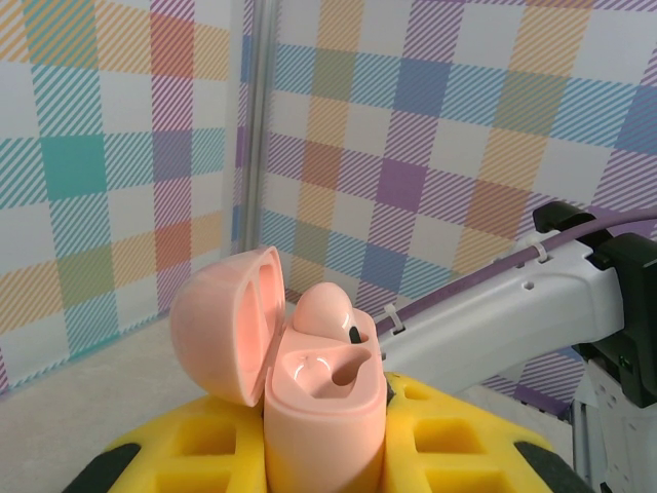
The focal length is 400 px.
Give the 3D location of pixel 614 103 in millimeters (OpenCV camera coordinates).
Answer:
(422, -209, 577)

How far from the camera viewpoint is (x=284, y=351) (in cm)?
8.4

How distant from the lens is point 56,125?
0.536 m

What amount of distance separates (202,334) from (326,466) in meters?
0.031

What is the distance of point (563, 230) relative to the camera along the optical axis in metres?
0.256

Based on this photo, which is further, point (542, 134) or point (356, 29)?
point (356, 29)

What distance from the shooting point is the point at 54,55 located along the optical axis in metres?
0.509

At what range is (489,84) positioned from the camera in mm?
649

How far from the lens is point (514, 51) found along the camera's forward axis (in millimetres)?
620

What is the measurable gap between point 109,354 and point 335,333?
2.232 feet

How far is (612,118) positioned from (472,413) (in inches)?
26.68

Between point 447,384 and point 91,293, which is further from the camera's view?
point 91,293

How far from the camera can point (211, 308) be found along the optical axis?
0.244 feet

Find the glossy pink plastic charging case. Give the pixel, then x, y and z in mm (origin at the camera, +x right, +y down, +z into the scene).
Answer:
[322,410], at (0, 27, 66)

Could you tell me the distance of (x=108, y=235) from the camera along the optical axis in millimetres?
654

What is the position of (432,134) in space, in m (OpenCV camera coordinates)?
(0.195, -0.202, 0.714)

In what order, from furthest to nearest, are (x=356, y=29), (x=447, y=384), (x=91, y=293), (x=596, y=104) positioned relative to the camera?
(x=356, y=29)
(x=91, y=293)
(x=596, y=104)
(x=447, y=384)

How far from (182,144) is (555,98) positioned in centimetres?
62.6
